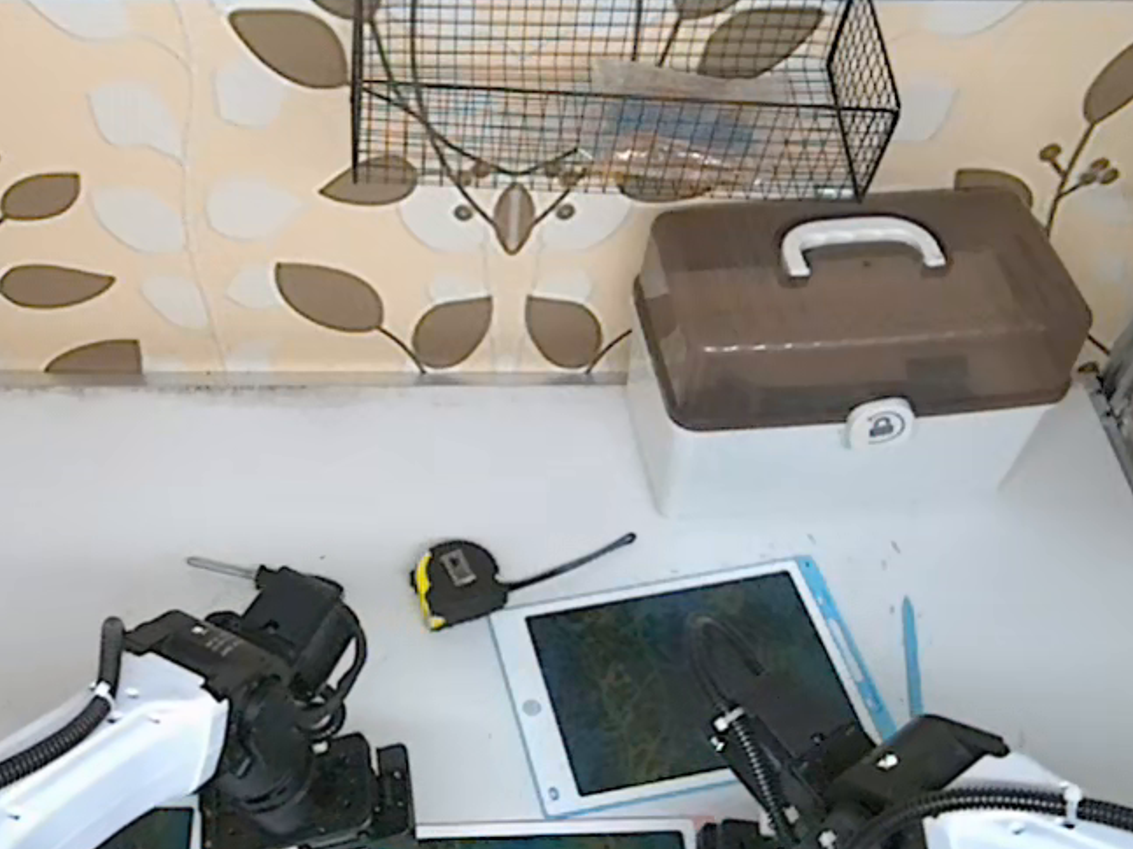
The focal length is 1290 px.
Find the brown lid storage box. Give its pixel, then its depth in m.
(794, 371), 1.088 m
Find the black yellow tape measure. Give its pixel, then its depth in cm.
(452, 583), 104.7 cm
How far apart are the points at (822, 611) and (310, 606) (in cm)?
51.3
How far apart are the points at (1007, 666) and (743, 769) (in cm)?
42.8
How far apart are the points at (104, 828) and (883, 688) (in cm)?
67.5
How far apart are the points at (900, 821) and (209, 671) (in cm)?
33.5
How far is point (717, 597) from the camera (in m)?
1.076
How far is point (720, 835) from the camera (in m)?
0.800
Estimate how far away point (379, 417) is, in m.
1.222
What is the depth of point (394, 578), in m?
1.074
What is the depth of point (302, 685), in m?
0.737
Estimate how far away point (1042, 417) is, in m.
1.049
